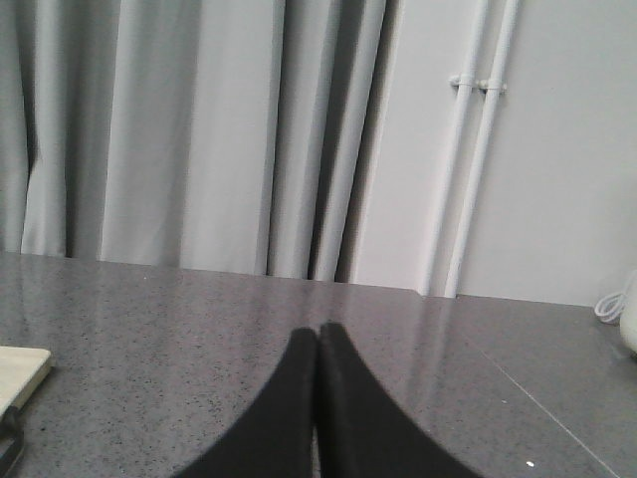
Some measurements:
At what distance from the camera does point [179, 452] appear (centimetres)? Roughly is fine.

Roughly 34cm from the viewpoint.

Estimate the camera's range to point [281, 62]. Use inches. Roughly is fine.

Depth: 29in.

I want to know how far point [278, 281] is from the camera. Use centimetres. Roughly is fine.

I'd say 77cm.

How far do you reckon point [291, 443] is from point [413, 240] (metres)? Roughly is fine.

About 0.77m, straight-line.

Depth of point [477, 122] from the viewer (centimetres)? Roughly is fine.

The depth is 79cm.

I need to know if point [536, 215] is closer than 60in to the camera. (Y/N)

Y

